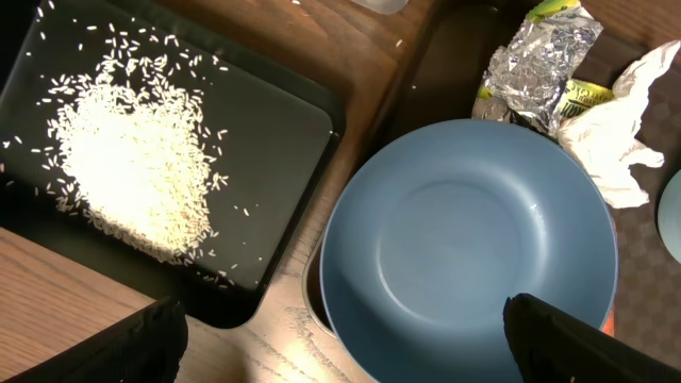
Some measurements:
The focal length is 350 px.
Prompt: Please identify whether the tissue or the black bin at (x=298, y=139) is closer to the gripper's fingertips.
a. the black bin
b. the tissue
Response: a. the black bin

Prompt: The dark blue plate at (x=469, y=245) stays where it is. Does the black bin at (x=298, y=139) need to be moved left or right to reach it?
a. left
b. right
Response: b. right

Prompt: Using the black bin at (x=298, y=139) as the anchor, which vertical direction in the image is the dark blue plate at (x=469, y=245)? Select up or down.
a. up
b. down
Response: b. down

